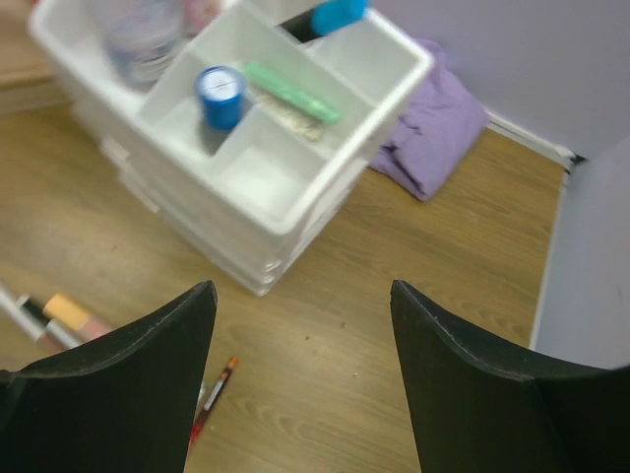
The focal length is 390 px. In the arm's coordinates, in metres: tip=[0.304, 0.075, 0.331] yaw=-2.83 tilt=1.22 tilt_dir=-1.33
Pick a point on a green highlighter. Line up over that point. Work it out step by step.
Green highlighter: pixel (266, 78)
Going straight down, the gripper lands at: (260, 347)
Error right in the image ≈ -0.014 m
Error up in the image ≈ 0.179 m
Image right, in the arm's axes = (cos(yaw), sin(yaw)) = (cos(-2.83), sin(-2.83)) = (-0.952, -0.307)
Image up, in the arm's axes = (-sin(yaw), cos(yaw)) = (0.307, -0.952)
Move = error right × image right + error up × image up = -0.014 × (-0.952, -0.307) + 0.179 × (0.307, -0.952) = (0.068, -0.166) m
Target = tip + move = (0.304, 0.075) + (0.068, -0.166) = (0.372, -0.091) m
Length of the move = √(0.068² + (-0.166)²) = 0.179 m
Already lined up (within 0.02 m)? 0.179 ≥ 0.02, so no
